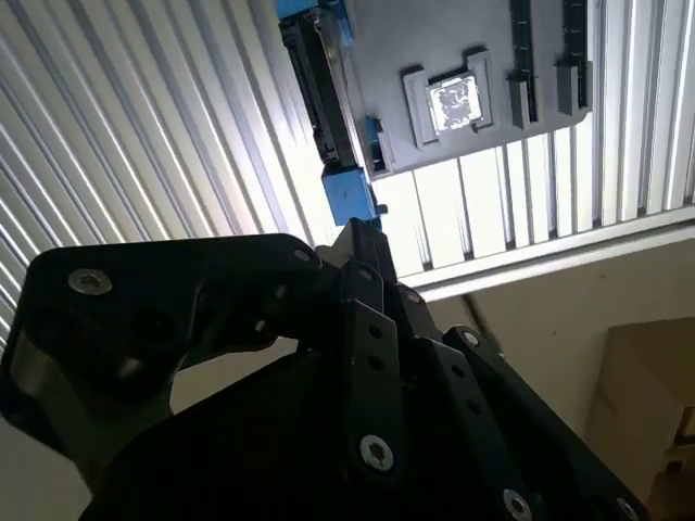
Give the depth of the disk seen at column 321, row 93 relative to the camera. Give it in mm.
186 mm
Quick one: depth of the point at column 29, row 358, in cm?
6.7 cm
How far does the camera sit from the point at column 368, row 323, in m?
0.093 m
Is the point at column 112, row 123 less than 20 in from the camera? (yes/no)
yes
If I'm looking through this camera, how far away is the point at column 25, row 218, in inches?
14.7 in
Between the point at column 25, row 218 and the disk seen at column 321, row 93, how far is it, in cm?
33.2 cm
